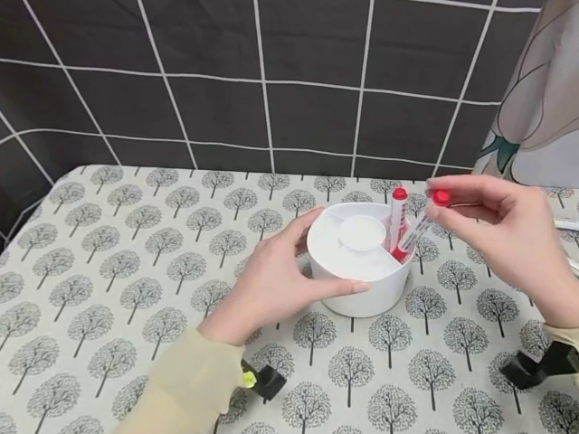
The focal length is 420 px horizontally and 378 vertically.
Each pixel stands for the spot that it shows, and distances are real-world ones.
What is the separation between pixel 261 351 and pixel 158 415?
0.146 meters

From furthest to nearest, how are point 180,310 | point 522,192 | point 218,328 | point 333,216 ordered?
point 180,310
point 333,216
point 218,328
point 522,192

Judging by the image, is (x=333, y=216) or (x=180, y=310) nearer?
(x=333, y=216)

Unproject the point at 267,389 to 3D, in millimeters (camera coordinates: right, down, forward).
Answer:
(-19, 179, 408)

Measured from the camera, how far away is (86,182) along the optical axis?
696 mm

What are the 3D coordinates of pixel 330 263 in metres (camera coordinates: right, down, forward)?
(0.043, 0.054, 0.440)

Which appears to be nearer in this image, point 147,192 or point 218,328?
point 218,328

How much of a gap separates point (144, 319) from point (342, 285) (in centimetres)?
25.8

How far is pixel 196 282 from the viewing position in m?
0.562

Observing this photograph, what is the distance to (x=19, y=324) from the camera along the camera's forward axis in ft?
1.779

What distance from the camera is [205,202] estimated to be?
2.151ft

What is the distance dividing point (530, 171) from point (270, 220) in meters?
0.396

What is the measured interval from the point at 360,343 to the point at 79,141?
20.43 inches

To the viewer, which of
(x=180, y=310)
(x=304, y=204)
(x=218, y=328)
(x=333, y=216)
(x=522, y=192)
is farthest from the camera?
(x=304, y=204)

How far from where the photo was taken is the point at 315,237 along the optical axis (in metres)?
0.459

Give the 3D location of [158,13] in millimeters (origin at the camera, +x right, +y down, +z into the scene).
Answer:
(-142, -250, 489)

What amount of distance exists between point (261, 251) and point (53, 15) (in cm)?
37.8

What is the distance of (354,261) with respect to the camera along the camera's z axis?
437 mm

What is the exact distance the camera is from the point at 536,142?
1.792 feet

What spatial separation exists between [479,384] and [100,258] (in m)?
0.497

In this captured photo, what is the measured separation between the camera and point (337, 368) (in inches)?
18.49

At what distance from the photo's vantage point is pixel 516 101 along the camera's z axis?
532 mm

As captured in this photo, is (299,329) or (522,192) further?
(299,329)
